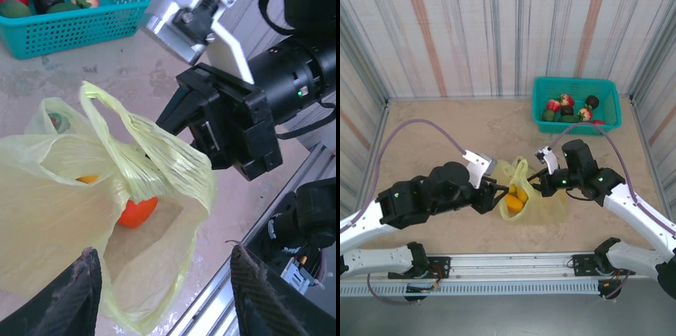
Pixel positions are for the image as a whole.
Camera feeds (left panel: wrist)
Taking point <307, 78> as the reference, point <335, 212> is farther away by 179mm.
The green light @ <300, 92> lies at roughly 201mm from the camera.
Measured point to point, the green light @ <300, 92> and point <269, 310> are 176mm apart.
As for point <269, 310> and point <267, 169>, the farther away is point <267, 169>.
The actual distance between point <69, 272> and point <212, 285> is close to 389mm.
In this image, point <212, 285> is behind point <69, 272> by roughly 346mm.
Point <102, 79> sits 536mm from the camera.
The estimated distance from point <307, 78> to point <267, 169> is 72mm.
